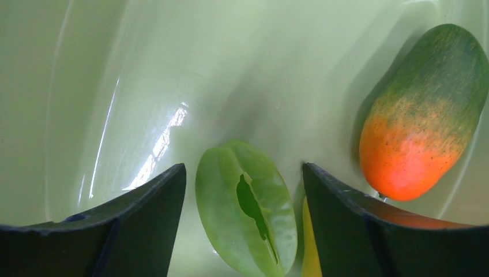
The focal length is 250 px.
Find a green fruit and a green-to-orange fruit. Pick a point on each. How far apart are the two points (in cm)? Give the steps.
Green fruit: at (245, 208), depth ~ 13.4 cm
Green-to-orange fruit: at (421, 121), depth ~ 14.8 cm
Difference across the image ~ 11.6 cm
Depth difference = 14.8 - 13.4 = 1.4 cm
Distance = sqrt(difference across the image**2 + depth difference**2) = sqrt(11.6**2 + 1.4**2) = 11.7 cm
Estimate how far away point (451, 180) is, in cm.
17.5
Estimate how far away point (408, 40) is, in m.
0.196
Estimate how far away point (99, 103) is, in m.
0.163
